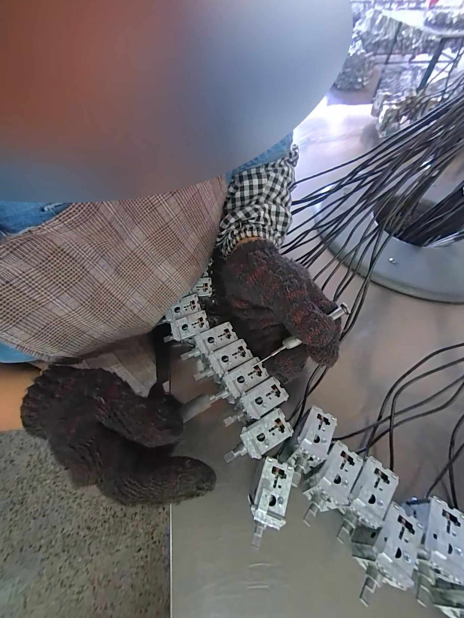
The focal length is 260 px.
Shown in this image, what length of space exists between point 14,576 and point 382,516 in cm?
136.1

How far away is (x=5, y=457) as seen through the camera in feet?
3.561

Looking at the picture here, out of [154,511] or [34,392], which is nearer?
[34,392]

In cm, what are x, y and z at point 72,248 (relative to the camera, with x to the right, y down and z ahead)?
(-11.7, -4.4, 18.8)

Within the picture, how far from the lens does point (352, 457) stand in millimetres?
191

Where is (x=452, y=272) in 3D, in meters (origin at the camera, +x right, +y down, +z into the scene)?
(0.307, -0.051, 0.358)

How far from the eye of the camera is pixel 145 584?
872 millimetres

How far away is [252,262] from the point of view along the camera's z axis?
0.774ft

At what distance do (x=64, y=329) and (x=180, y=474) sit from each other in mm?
139

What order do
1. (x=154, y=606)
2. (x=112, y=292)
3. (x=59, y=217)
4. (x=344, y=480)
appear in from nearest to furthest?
1. (x=59, y=217)
2. (x=344, y=480)
3. (x=112, y=292)
4. (x=154, y=606)

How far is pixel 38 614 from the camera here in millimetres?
836

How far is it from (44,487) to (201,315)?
50.09 inches

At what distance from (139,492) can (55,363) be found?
0.134 meters

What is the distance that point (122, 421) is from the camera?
174 millimetres

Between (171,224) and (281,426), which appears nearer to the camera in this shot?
(281,426)

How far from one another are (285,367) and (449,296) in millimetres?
278

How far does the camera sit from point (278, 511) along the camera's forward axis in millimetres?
175

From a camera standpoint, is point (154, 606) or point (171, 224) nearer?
point (171, 224)

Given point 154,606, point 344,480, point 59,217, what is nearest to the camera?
point 59,217

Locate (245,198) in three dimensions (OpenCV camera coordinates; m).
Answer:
(0.016, -0.127, 0.295)

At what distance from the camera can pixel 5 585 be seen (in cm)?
87.5

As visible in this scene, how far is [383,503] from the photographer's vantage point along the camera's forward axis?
0.568ft

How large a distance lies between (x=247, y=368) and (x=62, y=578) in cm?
124.1
